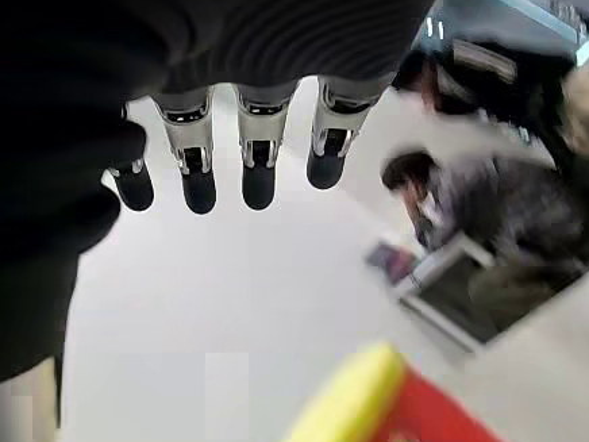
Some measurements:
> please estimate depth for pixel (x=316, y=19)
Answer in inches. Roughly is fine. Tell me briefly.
About 3 inches.
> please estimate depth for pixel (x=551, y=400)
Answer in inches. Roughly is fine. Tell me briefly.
About 15 inches.
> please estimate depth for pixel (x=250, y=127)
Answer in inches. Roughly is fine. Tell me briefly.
About 6 inches.
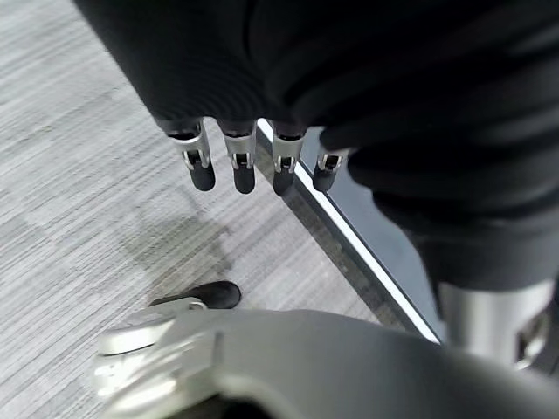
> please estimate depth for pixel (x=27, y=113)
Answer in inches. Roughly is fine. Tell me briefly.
About 21 inches.
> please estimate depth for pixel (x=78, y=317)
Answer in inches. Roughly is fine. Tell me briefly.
About 21 inches.
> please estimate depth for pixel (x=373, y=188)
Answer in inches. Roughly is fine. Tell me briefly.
About 3 inches.
